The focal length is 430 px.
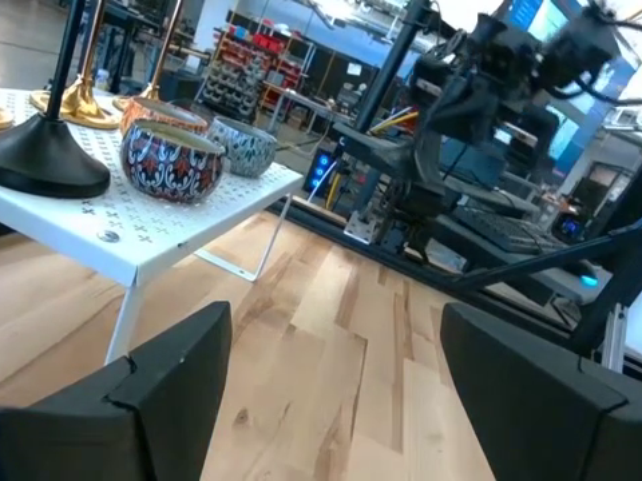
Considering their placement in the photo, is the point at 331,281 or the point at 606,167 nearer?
the point at 331,281

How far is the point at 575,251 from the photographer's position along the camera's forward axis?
689 millimetres

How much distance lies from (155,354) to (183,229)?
0.503ft

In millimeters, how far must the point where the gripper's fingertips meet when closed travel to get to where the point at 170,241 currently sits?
120

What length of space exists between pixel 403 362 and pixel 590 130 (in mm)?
979

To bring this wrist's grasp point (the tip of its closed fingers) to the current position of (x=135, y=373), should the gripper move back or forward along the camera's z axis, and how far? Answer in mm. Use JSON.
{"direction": "back", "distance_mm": 44}

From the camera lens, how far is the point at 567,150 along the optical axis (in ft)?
3.57

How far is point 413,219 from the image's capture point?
2.270ft

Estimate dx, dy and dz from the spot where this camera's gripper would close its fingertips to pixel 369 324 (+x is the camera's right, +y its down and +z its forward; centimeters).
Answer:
(4.6, 6.8, 34.9)

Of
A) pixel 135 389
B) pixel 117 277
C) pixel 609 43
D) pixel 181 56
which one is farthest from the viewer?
pixel 181 56

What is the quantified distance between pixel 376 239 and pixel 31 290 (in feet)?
1.58

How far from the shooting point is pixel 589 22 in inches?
18.43

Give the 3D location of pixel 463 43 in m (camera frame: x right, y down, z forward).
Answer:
(0.166, -0.231, 0.514)

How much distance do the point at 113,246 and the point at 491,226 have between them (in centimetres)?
77.6

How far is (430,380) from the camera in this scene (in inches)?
16.38

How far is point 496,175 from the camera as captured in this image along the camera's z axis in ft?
3.37

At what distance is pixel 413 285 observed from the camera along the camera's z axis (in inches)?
24.22

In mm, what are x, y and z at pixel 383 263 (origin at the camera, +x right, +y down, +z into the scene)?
(91, 35, 647)

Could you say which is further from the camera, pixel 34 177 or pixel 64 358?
pixel 64 358

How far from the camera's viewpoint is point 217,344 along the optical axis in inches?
3.59

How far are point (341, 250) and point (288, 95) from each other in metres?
3.07

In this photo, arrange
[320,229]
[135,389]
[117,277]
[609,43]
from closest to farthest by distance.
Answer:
[135,389], [117,277], [609,43], [320,229]

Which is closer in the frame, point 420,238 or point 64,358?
point 64,358

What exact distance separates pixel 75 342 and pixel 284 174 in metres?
0.23

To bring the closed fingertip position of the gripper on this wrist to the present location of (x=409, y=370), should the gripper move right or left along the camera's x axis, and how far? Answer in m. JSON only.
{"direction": "right", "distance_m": 0.079}

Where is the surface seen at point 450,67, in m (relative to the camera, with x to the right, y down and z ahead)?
(0.156, -0.210, 0.533)

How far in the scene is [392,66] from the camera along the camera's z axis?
1129 mm
